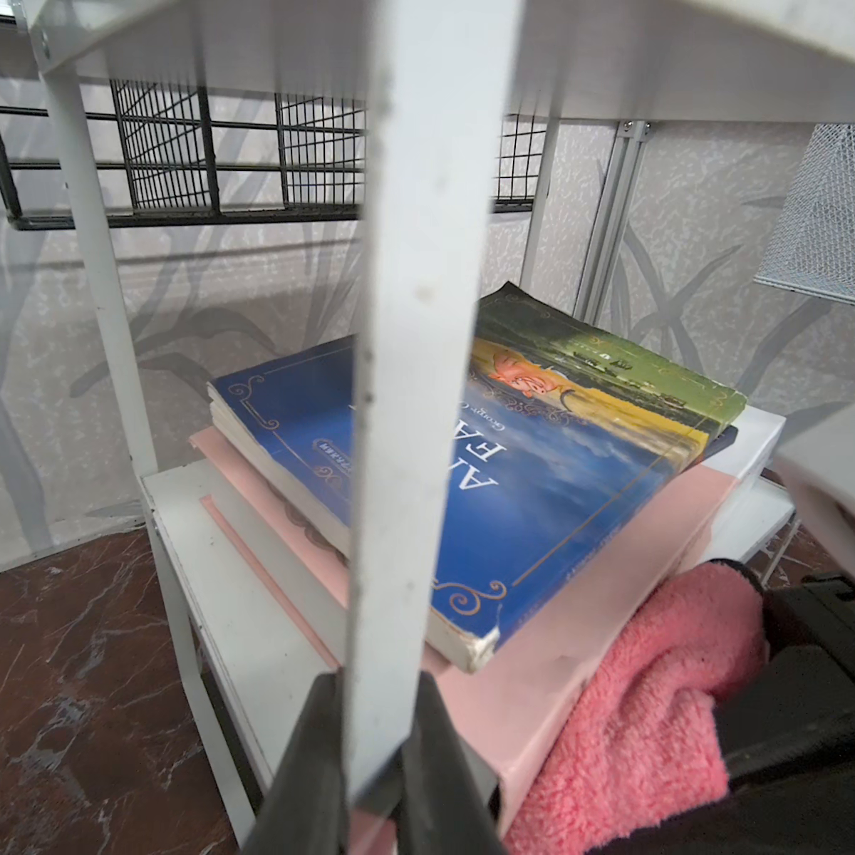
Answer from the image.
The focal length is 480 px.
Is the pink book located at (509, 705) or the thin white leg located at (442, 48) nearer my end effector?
the pink book
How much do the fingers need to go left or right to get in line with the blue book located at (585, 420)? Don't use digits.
four inches right
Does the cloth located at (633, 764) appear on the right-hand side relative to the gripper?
yes
